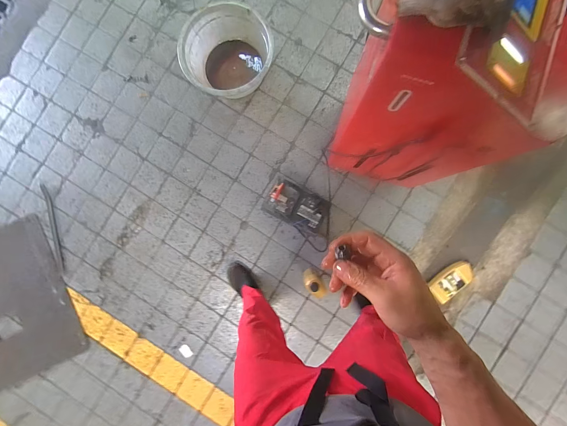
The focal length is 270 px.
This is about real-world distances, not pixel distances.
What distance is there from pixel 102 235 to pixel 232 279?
0.724 metres

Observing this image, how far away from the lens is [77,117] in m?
1.389

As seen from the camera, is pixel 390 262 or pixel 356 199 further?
pixel 356 199

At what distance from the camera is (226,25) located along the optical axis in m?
1.257

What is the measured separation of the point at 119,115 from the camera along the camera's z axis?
1.395 m

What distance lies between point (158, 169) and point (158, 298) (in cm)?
65.5

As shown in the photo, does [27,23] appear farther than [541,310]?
Yes

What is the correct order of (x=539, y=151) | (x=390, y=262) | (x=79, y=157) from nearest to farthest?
(x=390, y=262)
(x=539, y=151)
(x=79, y=157)

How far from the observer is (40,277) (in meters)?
1.375

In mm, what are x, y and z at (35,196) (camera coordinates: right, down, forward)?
(-1303, -86, 1395)

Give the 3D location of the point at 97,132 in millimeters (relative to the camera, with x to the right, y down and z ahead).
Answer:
(-970, -418, 1386)

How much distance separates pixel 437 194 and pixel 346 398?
1.108 meters

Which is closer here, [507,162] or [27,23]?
[507,162]

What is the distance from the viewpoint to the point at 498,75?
1.464ft

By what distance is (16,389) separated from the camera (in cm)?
138.0

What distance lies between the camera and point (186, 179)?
4.466ft

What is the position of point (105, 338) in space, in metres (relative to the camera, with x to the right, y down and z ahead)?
(-0.916, 0.643, 1.367)

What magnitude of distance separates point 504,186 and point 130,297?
1.918 m

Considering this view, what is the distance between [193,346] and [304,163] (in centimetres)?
107.7

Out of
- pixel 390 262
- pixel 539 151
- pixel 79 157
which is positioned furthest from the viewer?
pixel 79 157

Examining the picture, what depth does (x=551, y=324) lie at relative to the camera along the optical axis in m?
1.225

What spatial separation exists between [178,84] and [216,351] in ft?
4.503

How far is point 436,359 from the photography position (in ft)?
0.961
